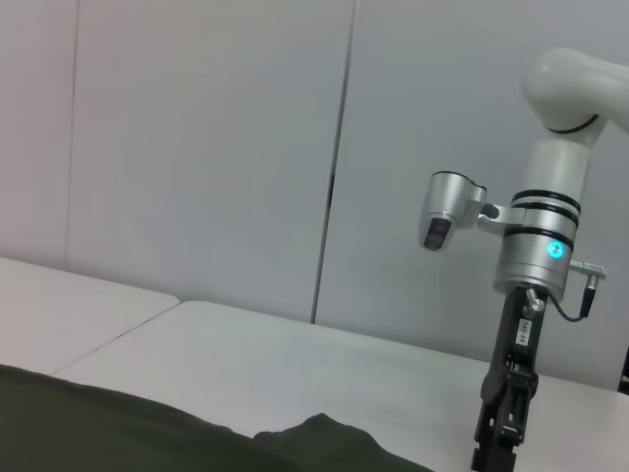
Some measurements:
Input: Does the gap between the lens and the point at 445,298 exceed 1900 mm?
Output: no
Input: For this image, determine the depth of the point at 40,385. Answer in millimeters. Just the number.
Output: 616
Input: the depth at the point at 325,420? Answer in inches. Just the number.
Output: 23.9
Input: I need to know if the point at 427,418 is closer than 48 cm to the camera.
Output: no
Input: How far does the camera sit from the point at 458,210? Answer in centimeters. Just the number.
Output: 57.7
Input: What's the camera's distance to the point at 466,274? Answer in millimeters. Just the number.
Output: 840
